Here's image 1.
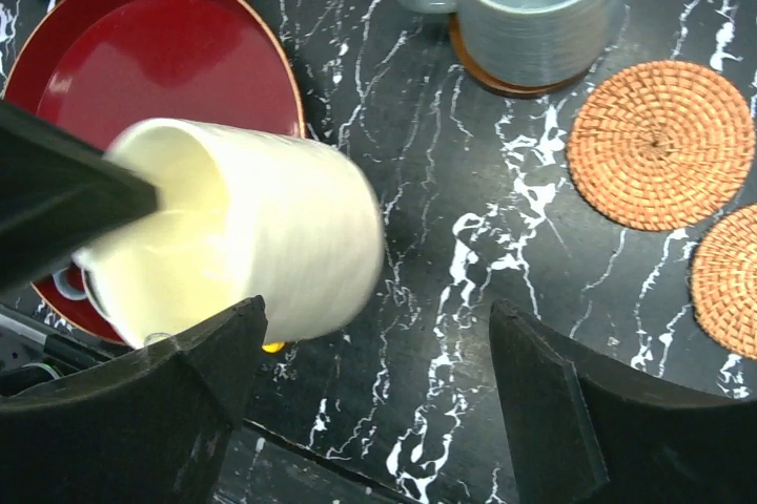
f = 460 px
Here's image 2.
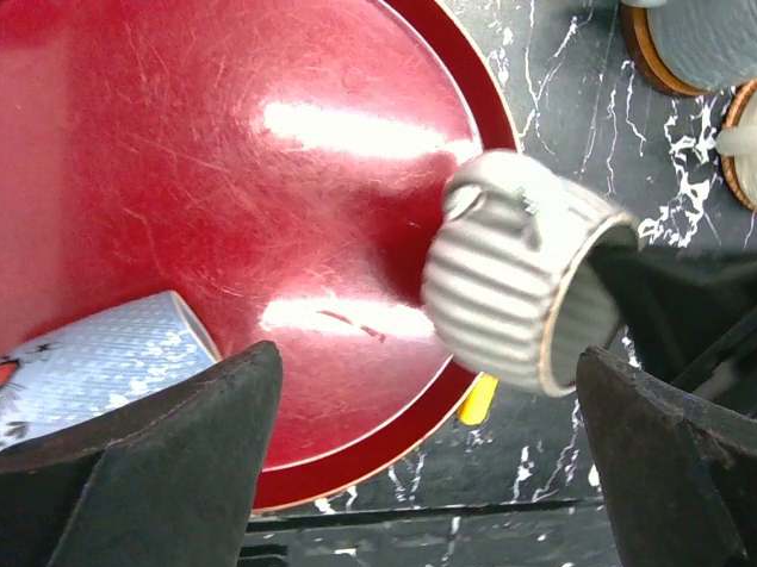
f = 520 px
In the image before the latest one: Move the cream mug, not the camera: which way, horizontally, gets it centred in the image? right
